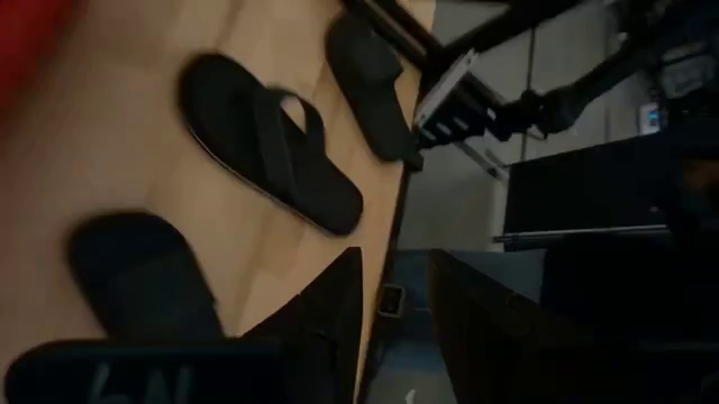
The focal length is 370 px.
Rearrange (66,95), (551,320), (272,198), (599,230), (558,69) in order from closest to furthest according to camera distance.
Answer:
(551,320)
(66,95)
(272,198)
(599,230)
(558,69)

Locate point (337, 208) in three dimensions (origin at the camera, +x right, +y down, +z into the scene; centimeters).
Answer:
(-3.3, 0.4, 49.1)

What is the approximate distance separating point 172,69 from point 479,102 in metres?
0.597

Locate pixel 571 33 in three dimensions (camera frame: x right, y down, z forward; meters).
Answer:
(2.120, -1.745, 3.646)

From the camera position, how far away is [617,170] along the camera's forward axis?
1913 millimetres

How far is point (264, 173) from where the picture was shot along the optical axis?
0.424 meters

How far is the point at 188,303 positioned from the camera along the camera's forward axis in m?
0.338

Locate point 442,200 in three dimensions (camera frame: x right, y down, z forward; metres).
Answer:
(0.447, -0.027, 2.030)

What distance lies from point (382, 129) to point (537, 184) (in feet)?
6.441

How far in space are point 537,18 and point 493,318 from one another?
0.589 metres

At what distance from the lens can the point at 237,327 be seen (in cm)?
40.4

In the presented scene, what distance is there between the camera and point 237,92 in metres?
0.418

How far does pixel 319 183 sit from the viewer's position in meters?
0.475

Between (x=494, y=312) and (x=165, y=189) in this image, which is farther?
(x=165, y=189)

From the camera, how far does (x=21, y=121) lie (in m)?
0.307

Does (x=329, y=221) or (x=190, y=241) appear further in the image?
(x=329, y=221)

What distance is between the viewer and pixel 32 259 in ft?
0.985

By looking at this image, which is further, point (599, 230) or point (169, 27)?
point (599, 230)

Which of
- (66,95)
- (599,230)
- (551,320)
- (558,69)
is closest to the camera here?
(551,320)

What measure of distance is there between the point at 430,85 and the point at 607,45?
4967 millimetres

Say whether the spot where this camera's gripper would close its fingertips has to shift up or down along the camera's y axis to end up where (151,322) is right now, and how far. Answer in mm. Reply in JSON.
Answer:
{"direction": "down", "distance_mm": 82}

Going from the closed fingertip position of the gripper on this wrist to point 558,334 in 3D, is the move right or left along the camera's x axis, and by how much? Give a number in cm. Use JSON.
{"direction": "right", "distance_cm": 2.1}

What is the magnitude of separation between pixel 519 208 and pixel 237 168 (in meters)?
2.167

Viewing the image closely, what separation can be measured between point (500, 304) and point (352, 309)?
30 mm

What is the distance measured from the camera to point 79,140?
1.088 feet

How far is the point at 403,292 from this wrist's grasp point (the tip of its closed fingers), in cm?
41.4

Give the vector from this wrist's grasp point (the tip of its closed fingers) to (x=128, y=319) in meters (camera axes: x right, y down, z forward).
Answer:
(-0.206, 0.077, 0.194)
